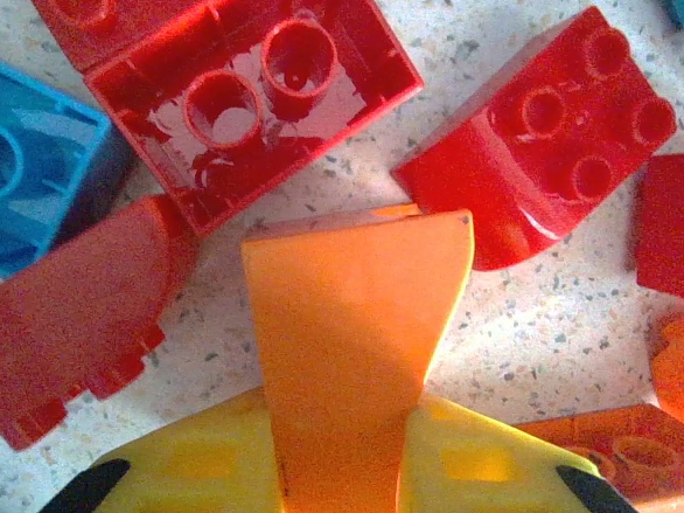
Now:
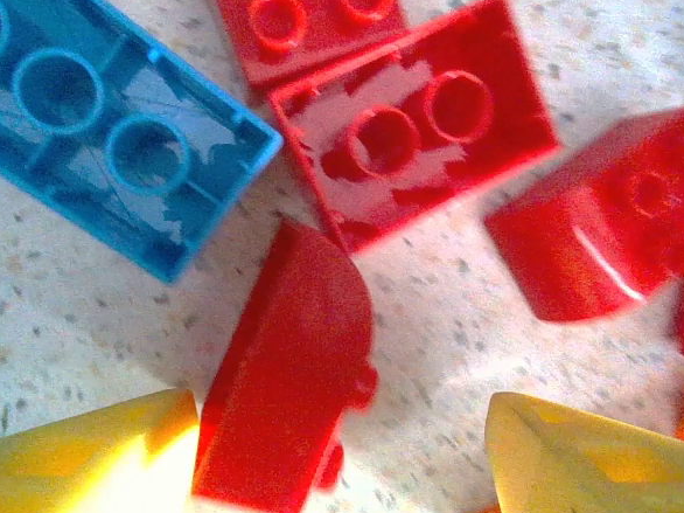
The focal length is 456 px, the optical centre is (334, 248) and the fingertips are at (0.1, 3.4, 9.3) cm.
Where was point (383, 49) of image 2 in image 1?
[195, 8]
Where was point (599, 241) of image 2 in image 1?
[505, 176]
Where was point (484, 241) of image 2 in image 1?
[396, 194]
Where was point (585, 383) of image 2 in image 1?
[539, 331]
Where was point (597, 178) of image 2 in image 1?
[486, 106]
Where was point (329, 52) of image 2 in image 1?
[158, 20]
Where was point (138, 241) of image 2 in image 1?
out of view
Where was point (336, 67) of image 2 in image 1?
[150, 36]
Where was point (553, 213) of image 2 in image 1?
[452, 153]
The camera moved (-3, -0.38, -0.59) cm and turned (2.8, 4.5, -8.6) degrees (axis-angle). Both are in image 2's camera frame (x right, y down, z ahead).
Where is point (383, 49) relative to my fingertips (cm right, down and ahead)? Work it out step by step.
Same point in image 1: (195, 8)
Lens distortion: small
Without the rotation = (195, 8) rotated by (-2.8, -4.5, 8.6) degrees = (195, 10)
Disparity in x = 195 − 383 = -188 px
Pixels from centre = 195 − 334 = -139 px
Depth = (focal length × move right − pixels from centre × move ahead) ÷ disparity = (456 × (-3) − (-139) × (-0.59)) ÷ (-188) = (-1368 − 82.01) ÷ (-188) = -1450.01 ÷ (-188) = 7.7 cm
Right of the camera = (x − centre x) × depth ÷ focal length = (383 − 334) × 7.7 ÷ 456 = 0.8 cm
Down from the camera = (y − centre y) × depth ÷ focal length = (49 − 248) × 7.7 ÷ 456 = -3.4 cm
From the fingertips = (right, down, depth) − fingertips = (0.8, -3.4, 7.7) − (0.1, 3.4, 9.3) = (0.7, -6.8, -1.6) cm
Between the fingers? no
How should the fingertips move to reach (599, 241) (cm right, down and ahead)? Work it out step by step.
Same point in image 1: (505, 176)
Lens distortion: small
Without the rotation = (505, 176) rotated by (-2.8, -4.5, 8.6) degrees = (471, 223)
Disparity in x = 471 − 599 = -128 px
Pixels from centre = 471 − 334 = 137 px
Depth = (focal length × move right − pixels from centre × move ahead) ÷ disparity = (456 × (-3) − 137 × (-0.59)) ÷ (-128) = (-1368 − (-80.83)) ÷ (-128) = -1287.17 ÷ (-128) = 10.1 cm
Right of the camera = (x − centre x) × depth ÷ focal length = (599 − 334) × 10.1 ÷ 456 = 5.9 cm
Down from the camera = (y − centre y) × depth ÷ focal length = (241 − 248) × 10.1 ÷ 456 = -0.2 cm
From the fingertips = (right, down, depth) − fingertips = (5.9, -0.2, 10.1) − (0.1, 3.4, 9.3) = (5.8, -3.6, 0.8) cm
Between the fingers? no
